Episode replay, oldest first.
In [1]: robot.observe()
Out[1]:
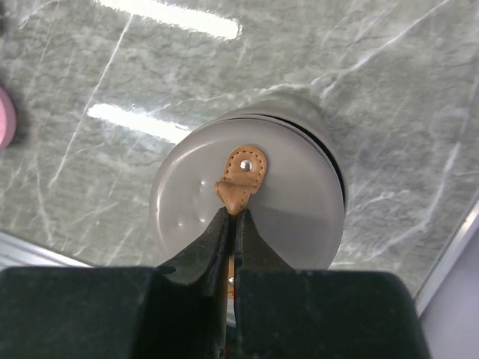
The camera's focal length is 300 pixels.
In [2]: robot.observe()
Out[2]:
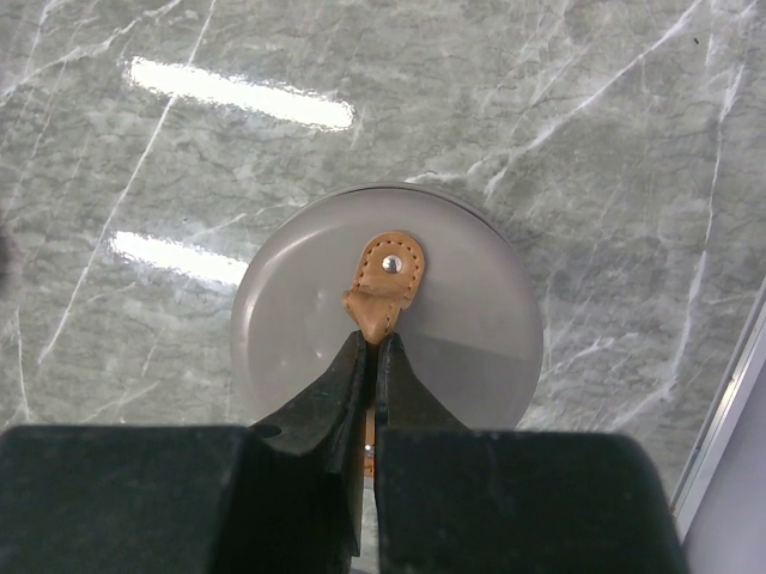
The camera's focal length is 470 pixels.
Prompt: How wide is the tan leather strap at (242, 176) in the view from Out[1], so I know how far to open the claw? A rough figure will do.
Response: approx. 18 millimeters

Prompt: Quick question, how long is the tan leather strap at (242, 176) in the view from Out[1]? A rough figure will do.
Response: approx. 32 millimeters

